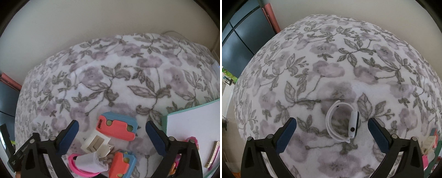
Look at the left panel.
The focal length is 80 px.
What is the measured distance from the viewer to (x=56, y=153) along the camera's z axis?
0.05 m

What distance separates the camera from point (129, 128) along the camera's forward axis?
13.2 cm

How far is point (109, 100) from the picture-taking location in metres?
0.17

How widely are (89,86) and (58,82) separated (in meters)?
0.14

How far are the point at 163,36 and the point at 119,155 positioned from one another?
1.233 feet

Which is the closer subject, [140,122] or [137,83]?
[140,122]

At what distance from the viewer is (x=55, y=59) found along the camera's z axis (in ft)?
1.01

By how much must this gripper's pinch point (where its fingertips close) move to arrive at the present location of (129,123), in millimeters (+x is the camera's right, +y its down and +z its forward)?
(29, 9, 6)

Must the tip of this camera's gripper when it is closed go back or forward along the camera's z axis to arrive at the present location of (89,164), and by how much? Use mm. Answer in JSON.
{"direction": "back", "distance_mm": 34}

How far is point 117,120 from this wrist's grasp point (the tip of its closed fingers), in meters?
0.02

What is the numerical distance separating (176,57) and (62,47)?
1.576ft

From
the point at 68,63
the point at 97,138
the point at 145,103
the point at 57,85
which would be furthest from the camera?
the point at 68,63

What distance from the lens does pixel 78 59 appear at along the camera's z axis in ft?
0.82

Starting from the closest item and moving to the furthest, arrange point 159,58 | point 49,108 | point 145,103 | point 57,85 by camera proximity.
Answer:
point 145,103 < point 159,58 < point 49,108 < point 57,85

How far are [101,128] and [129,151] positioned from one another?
0.07m

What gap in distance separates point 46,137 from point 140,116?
0.892ft

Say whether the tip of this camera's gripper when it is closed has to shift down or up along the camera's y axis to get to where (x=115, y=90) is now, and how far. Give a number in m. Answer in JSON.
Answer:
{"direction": "up", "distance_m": 0.049}

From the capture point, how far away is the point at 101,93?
0.604 ft

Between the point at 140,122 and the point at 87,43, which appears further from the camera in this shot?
the point at 87,43

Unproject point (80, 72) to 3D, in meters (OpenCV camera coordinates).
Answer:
(-0.087, -0.067, 0.222)

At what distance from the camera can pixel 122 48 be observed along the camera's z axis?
220mm

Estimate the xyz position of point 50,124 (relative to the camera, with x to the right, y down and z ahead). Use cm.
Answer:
(-18.0, 8.4, 19.3)

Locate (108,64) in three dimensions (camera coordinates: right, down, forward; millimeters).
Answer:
(-9, -84, 208)

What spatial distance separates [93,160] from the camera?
9.7 centimetres

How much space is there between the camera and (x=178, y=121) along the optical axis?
123mm

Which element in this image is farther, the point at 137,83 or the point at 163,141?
the point at 137,83

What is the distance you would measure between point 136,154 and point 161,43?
31.1 centimetres
